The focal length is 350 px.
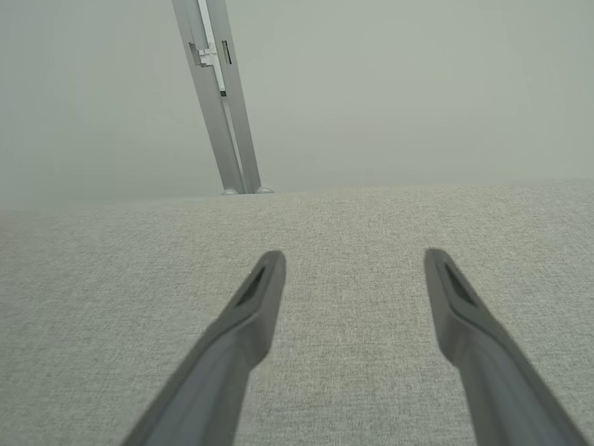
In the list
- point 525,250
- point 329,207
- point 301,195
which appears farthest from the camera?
point 301,195

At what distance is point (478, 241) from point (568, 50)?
492 mm

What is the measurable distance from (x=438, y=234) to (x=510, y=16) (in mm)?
460

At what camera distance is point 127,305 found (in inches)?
9.72

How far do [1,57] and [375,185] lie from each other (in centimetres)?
69.3

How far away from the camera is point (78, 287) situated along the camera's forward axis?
27.3 cm

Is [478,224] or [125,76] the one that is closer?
[478,224]

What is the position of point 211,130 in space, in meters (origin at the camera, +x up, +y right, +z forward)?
(0.169, -0.155, 0.671)

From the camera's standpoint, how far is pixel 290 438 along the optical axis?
6.15 inches

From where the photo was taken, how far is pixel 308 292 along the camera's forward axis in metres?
0.234

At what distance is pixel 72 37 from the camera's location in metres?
0.617

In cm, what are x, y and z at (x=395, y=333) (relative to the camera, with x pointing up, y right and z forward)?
(-6.4, 5.7, 19.6)

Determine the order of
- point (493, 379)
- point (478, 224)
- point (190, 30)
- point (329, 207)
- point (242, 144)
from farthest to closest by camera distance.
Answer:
point (242, 144), point (190, 30), point (329, 207), point (478, 224), point (493, 379)

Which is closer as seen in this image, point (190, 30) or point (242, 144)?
point (190, 30)

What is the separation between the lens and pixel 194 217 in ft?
1.168

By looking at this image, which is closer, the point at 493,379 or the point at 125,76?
the point at 493,379

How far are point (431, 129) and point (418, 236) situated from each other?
0.408 m

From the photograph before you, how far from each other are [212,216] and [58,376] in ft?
0.598

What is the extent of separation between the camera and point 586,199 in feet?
1.005

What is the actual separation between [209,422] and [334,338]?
14.5cm

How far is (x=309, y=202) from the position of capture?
363mm

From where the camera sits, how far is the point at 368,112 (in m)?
0.615

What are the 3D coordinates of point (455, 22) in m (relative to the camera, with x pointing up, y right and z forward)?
(0.316, 0.248, 0.527)
